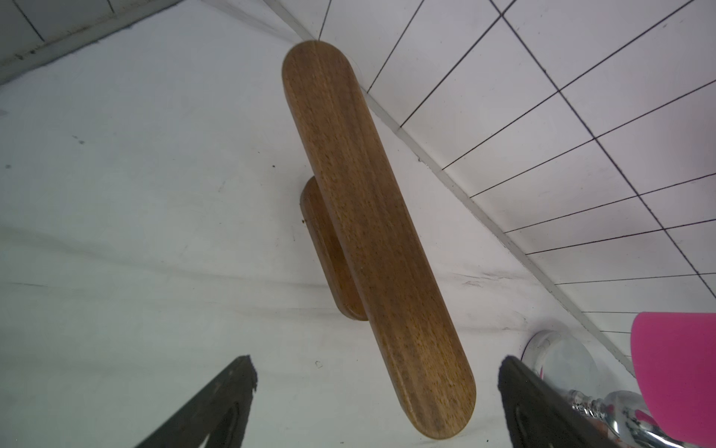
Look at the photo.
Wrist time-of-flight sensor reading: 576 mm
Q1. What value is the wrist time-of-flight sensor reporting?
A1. 576 mm

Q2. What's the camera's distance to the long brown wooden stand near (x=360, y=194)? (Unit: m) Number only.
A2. 0.160

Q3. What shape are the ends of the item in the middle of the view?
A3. Rounded

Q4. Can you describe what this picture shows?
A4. A long brown wooden piece with rounded ends sits on a smaller wooden piece on a pale surface, with white tiles, a shiny metallic object and a pink object at the right, and dark gripper tips at the bottom.

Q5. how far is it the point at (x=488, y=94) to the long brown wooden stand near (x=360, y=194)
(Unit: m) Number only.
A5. 0.186

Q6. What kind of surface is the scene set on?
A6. It is a pale, whitish surface with streaks and small marks, bordered by white tiles.

